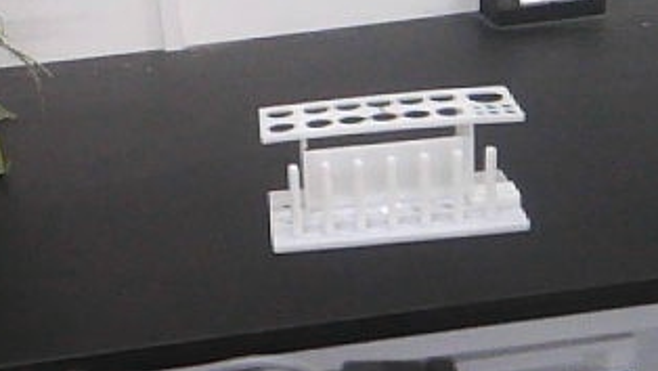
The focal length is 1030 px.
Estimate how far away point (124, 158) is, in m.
1.070
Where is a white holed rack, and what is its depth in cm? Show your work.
Location: (409, 185)
Edges: (388, 95), (402, 239)
Size in pixels = sqrt((402 - 388)**2 + (239 - 95)**2) = 145 px
Physical size ~ 12.7 cm
Depth = focal length * physical size / size in pixels = 1030 * 12.7 / 145 = 90.2 cm
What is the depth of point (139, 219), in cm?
94.0
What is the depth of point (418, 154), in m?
0.873
